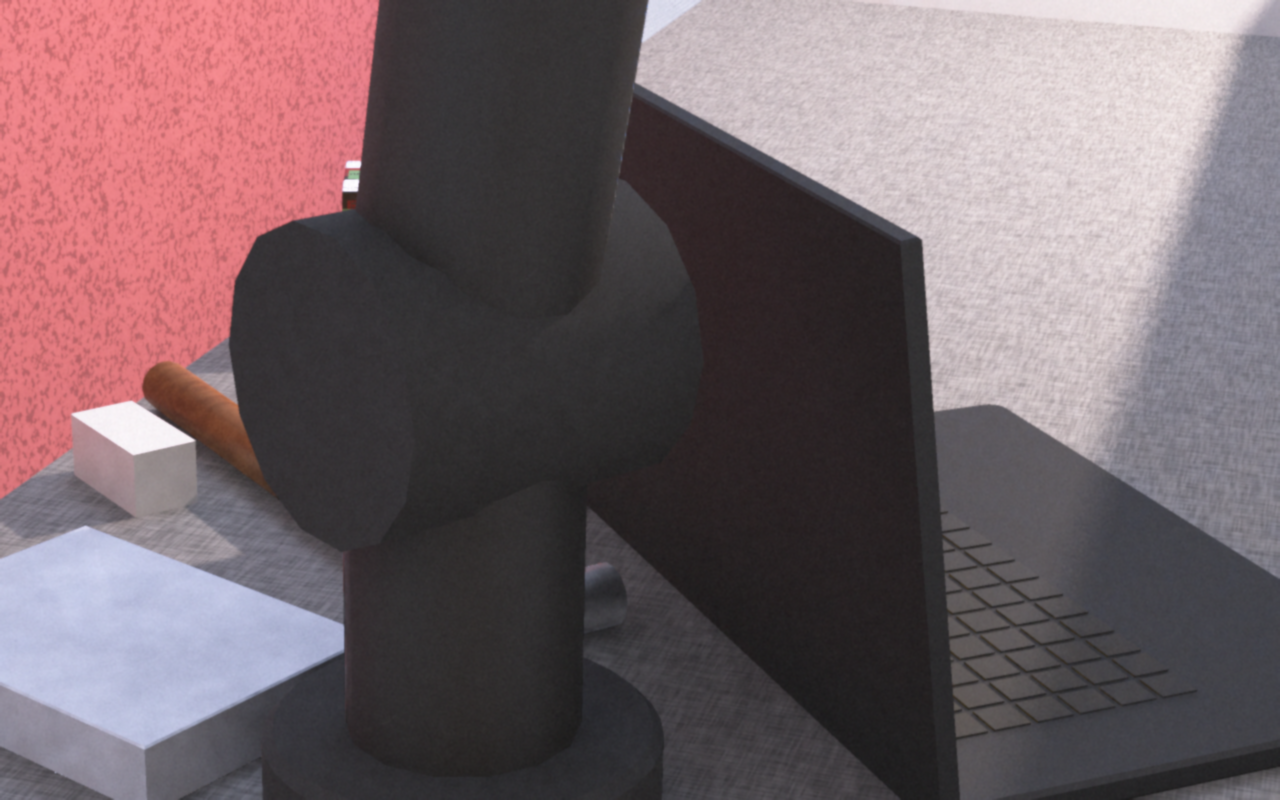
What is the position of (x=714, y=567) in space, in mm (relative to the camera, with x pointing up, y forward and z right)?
(-69, 1032, 31)

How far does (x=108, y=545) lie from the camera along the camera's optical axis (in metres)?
1.044

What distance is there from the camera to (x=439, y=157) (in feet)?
2.521

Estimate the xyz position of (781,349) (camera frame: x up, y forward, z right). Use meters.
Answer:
(0.018, 0.909, 0.051)

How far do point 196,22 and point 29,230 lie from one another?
0.301 metres

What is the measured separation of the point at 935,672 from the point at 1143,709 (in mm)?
139

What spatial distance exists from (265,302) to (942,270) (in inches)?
30.44

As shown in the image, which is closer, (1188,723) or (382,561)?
(382,561)

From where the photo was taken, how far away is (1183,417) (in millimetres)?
1302

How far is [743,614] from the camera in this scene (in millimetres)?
1015

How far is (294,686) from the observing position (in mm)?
914

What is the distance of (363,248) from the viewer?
78.2cm

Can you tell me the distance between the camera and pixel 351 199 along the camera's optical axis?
1.394 metres

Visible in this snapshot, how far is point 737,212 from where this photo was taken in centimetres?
91.4

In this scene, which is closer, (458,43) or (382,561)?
(458,43)

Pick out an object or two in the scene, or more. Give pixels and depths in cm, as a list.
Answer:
- block (134, 458): 113.2 cm

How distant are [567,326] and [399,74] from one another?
0.322ft

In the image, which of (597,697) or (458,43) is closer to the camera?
(458,43)
